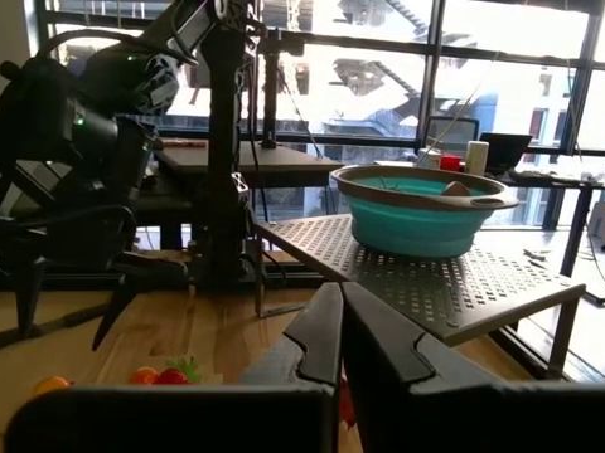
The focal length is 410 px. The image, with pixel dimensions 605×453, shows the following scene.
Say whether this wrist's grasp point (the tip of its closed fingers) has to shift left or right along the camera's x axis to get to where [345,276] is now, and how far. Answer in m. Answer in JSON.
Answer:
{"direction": "right", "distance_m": 0.030}

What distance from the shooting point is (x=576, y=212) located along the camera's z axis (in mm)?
2740

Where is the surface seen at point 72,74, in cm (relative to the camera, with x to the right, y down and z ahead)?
(-18.2, -12.0, 32.1)

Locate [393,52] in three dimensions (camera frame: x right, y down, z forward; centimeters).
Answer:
(74.7, -142.5, 330.6)

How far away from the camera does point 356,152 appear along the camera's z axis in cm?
345.8

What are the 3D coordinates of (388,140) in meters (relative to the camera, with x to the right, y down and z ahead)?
(0.738, -0.736, 3.468)

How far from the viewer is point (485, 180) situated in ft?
1.618

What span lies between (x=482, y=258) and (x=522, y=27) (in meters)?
3.737

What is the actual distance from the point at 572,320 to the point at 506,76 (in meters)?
3.611

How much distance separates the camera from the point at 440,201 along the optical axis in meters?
0.380

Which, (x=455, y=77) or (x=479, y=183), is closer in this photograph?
(x=479, y=183)

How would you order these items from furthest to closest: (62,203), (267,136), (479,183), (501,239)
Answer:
(501,239) → (267,136) → (479,183) → (62,203)

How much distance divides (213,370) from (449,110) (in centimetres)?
347.7

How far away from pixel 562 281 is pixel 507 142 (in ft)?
7.881

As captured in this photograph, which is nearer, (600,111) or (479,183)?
(479,183)

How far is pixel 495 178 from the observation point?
8.139 ft

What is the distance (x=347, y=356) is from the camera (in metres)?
0.091

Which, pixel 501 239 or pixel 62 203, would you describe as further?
pixel 501 239

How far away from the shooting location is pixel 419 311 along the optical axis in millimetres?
332

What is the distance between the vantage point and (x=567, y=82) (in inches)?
137.39

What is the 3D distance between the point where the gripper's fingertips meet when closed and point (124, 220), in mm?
282

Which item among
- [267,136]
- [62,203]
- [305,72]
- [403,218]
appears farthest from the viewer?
[305,72]

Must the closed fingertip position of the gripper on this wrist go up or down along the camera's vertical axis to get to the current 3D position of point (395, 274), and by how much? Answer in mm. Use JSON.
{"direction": "down", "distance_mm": 29}

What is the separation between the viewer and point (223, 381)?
443 mm

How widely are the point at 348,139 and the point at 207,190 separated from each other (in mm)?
2933

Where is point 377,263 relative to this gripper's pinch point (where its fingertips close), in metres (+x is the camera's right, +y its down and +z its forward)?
(0.066, 0.020, 0.314)

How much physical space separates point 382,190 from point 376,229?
54 mm
